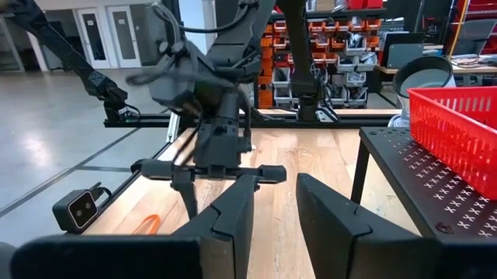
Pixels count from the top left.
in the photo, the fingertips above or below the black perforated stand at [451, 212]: Above
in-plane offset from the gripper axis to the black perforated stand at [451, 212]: Right 14 centimeters, down 6 centimeters
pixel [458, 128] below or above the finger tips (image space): Above
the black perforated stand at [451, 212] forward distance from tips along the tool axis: 6 centimeters
